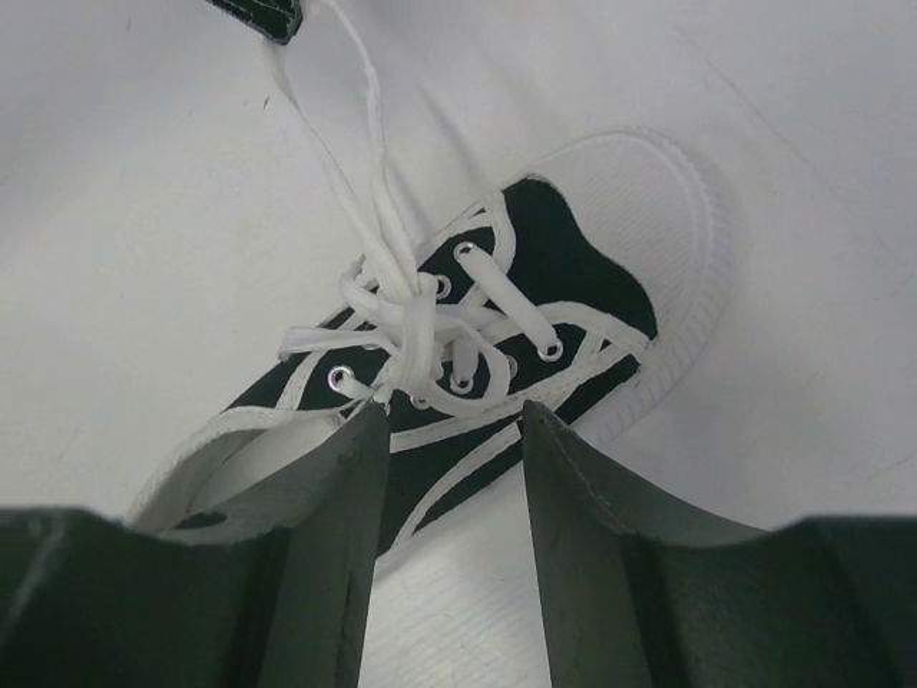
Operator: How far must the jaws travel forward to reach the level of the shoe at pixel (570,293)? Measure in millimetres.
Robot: 50
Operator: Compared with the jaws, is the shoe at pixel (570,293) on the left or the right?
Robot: right
